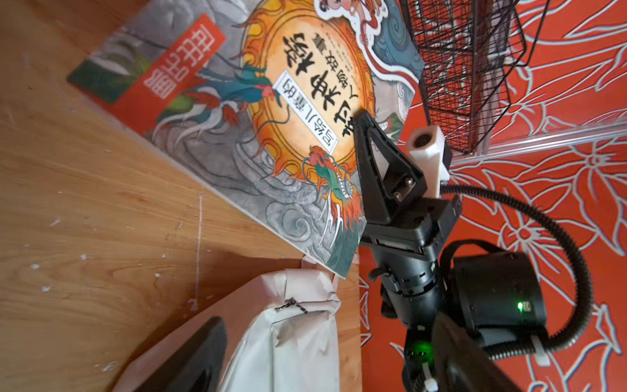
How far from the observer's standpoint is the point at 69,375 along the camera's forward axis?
207 millimetres

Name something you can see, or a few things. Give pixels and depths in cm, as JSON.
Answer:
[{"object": "cover", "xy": [275, 131], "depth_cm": 13.9}]

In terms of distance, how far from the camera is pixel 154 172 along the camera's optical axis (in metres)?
0.277

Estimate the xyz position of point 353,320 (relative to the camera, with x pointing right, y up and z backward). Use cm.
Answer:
(11.4, -32.2, -67.8)

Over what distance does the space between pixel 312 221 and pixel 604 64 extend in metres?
0.654

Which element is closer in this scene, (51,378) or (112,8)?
(51,378)

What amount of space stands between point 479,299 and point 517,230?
616 mm

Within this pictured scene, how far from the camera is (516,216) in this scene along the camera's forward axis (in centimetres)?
65.0

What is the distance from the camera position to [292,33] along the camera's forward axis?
0.469ft

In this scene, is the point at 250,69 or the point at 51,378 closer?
the point at 250,69

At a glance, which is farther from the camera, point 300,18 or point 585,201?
point 585,201

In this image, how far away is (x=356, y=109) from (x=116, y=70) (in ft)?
0.458

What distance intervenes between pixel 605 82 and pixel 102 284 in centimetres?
86.8

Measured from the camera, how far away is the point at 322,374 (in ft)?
1.461

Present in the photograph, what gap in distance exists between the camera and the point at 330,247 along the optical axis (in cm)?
16.6

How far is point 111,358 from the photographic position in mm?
228

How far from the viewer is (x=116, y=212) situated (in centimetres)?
24.2

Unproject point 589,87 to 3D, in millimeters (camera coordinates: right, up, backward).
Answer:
(582, 214, -470)
